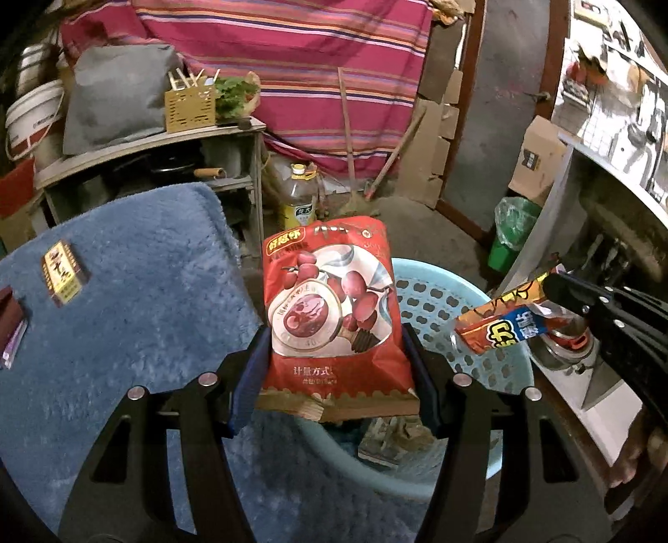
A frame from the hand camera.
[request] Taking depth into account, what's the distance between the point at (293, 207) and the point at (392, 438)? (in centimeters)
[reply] Around 94.6 centimeters
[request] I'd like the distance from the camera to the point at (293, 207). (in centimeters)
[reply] Around 106.3 centimeters
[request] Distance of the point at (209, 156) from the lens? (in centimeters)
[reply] Around 75.3 centimeters
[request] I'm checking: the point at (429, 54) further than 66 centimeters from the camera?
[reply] Yes
